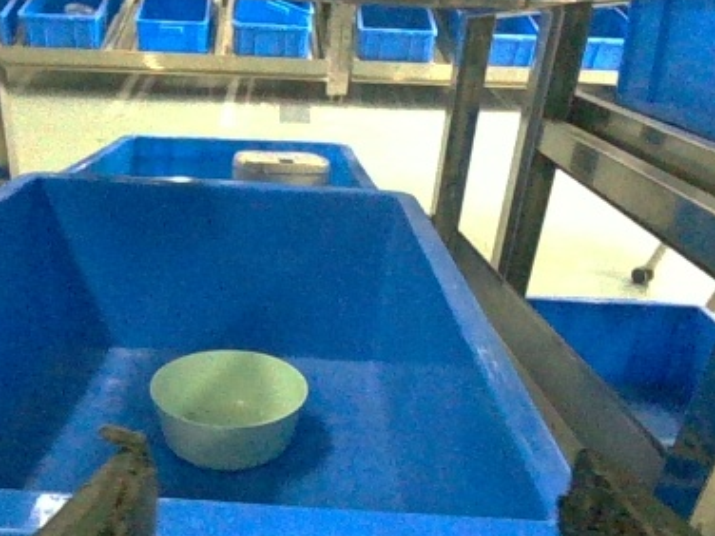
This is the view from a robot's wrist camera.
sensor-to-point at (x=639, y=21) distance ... 107.2cm.
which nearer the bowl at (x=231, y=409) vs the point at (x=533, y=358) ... The bowl at (x=231, y=409).
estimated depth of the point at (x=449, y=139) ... 107.0cm.
